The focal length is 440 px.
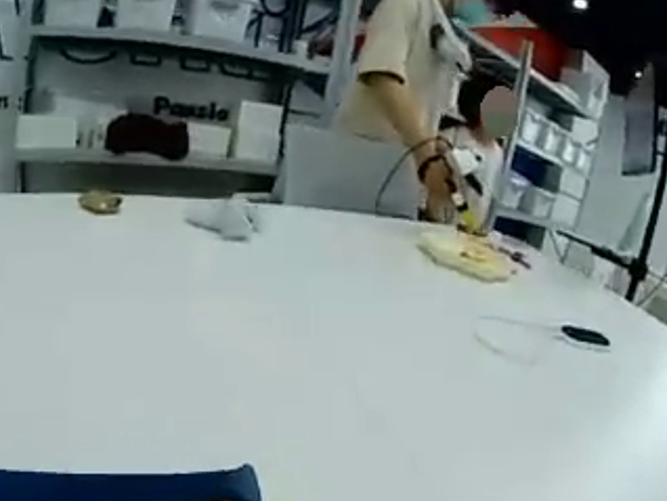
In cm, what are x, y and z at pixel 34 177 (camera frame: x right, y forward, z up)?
(-148.3, 186.4, 42.5)

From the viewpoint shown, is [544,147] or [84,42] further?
[544,147]

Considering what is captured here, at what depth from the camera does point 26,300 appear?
0.363 metres

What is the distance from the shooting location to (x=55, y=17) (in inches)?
55.61

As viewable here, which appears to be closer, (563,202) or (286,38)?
(286,38)

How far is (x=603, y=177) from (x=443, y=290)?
4167 mm

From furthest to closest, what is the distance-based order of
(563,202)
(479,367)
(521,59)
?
(563,202) > (521,59) > (479,367)

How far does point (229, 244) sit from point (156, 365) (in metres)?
0.362

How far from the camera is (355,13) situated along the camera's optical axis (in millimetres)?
2031

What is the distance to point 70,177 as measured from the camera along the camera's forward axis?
1964 millimetres

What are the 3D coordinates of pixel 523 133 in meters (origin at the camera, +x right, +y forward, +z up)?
(1.472, 3.087, 0.907)

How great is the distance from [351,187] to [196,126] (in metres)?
1.074

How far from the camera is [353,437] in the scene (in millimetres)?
310

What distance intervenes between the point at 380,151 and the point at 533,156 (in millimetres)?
2930

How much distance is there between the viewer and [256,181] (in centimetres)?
251.7

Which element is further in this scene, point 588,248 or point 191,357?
point 588,248

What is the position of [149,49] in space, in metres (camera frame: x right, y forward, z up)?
(-0.937, 2.116, 1.147)

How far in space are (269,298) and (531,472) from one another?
0.343 m

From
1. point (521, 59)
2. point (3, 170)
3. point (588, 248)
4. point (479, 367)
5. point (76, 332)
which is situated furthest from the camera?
point (521, 59)

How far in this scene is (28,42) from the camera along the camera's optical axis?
167.9 cm

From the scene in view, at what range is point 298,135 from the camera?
108.3 centimetres

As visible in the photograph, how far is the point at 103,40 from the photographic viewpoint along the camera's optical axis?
163.6 centimetres

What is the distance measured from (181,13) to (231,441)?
1.994m
